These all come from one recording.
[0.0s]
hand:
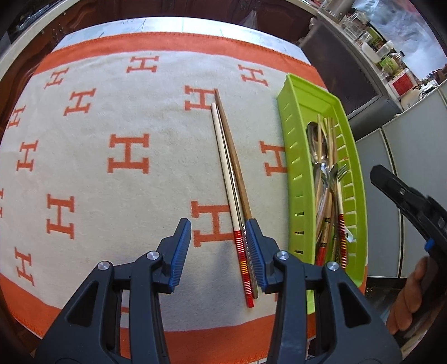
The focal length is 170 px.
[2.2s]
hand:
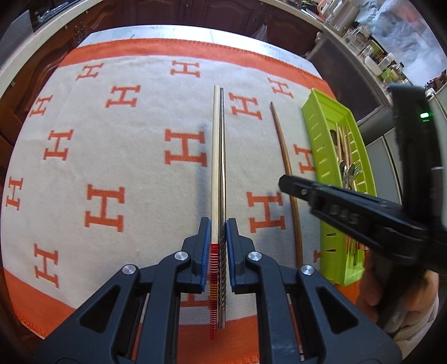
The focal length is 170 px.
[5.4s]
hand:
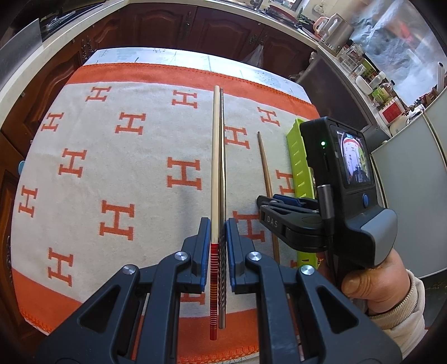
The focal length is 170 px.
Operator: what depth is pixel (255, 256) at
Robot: 8.0 centimeters
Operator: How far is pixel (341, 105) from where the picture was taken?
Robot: 62.8 centimeters
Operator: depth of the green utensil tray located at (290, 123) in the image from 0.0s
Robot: 19.7 centimeters
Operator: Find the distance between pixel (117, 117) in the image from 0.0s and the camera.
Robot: 16.8 centimeters
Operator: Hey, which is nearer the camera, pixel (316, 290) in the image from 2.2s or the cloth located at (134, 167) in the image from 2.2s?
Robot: Pixel (316, 290) in the image from 2.2s
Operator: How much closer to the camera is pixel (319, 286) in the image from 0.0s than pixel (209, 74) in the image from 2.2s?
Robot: 18.1 centimeters
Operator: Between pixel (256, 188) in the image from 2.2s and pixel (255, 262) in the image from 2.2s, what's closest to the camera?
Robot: Pixel (255, 262) in the image from 2.2s
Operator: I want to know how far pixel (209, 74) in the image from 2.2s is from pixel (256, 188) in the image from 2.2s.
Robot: 19.1 centimeters
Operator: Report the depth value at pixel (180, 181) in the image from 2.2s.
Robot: 17.3 centimeters
